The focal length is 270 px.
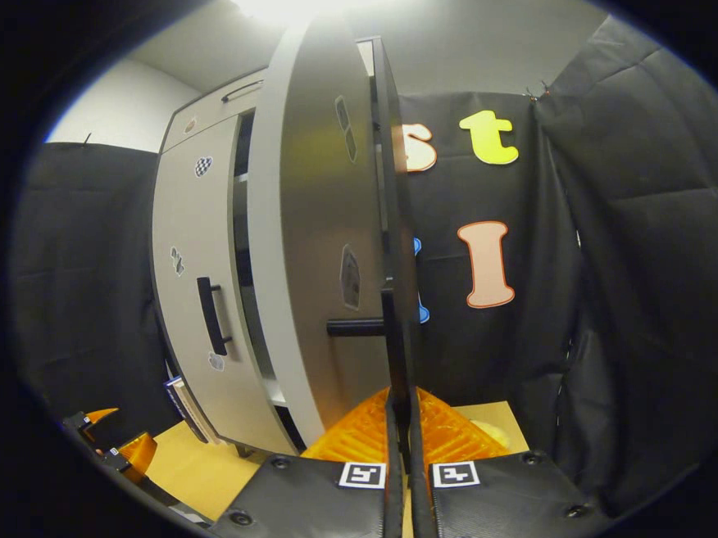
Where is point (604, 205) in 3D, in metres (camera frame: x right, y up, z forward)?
(0.627, 0.206, 0.446)

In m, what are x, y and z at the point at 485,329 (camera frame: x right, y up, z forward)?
(0.426, -0.234, 0.800)

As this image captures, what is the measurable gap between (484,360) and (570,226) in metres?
0.615

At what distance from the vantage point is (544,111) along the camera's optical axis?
63.9 centimetres

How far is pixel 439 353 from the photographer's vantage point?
0.836 m

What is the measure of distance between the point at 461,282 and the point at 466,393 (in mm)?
479

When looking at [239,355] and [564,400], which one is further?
[564,400]

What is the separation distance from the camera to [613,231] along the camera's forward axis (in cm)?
42.7

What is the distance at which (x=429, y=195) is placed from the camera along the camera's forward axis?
2.758 feet

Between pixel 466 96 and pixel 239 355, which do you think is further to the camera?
pixel 466 96

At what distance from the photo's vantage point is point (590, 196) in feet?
1.671

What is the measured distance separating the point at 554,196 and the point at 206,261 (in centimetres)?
98.2

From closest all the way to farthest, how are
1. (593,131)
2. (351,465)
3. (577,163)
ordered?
(351,465)
(593,131)
(577,163)

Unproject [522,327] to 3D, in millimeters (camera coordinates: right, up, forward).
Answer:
(556, -230, 759)

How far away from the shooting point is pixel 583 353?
0.583m

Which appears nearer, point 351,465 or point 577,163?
point 351,465

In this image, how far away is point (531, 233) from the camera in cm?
75.1

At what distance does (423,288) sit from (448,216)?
11.34 inches

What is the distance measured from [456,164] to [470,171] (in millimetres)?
55

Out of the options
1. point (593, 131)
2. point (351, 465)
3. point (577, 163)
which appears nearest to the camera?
point (351, 465)

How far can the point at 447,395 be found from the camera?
0.831m

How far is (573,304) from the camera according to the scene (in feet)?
2.179

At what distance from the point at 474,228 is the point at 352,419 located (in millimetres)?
837
